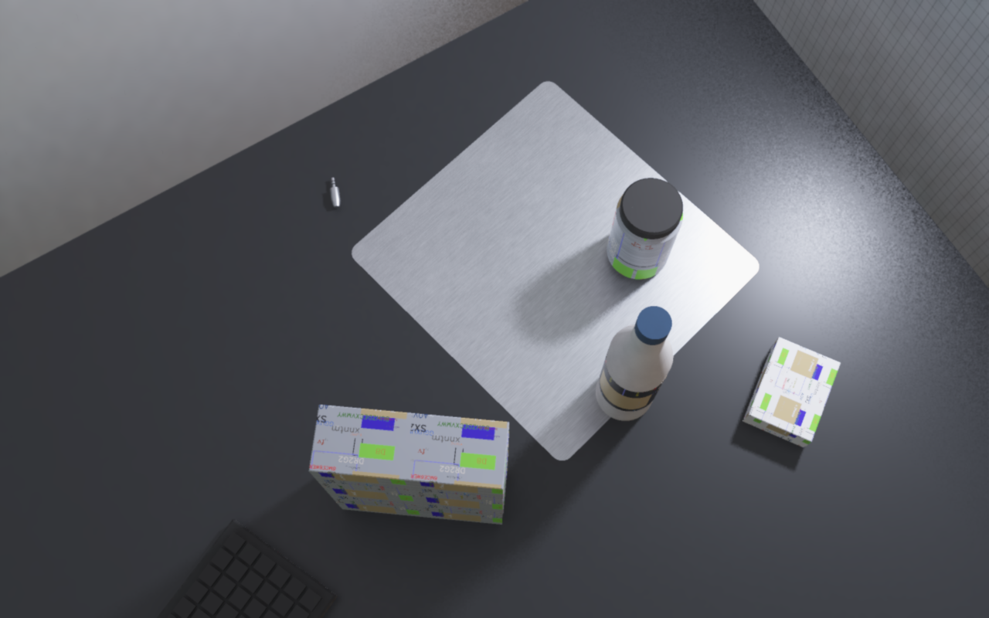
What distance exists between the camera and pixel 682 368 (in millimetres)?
1132

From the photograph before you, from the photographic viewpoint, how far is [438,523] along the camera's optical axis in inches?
42.50

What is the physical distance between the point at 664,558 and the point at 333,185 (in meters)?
0.537

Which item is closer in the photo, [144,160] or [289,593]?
[289,593]

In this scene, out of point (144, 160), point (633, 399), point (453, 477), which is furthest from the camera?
point (144, 160)

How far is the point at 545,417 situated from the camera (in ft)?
3.658

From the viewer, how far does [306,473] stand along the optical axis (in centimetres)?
109.7

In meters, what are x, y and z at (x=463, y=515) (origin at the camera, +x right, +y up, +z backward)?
(-0.031, -0.202, -1.046)

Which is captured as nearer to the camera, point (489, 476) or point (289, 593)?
point (489, 476)

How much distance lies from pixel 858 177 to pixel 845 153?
0.105 feet

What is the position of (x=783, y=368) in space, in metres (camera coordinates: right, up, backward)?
(0.296, -0.061, -1.102)

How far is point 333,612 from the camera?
1.051m

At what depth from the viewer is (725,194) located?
47.21 inches

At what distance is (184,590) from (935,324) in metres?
0.823

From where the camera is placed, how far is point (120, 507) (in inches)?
42.74

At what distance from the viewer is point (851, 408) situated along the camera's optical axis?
1117 mm

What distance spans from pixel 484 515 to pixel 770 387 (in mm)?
321
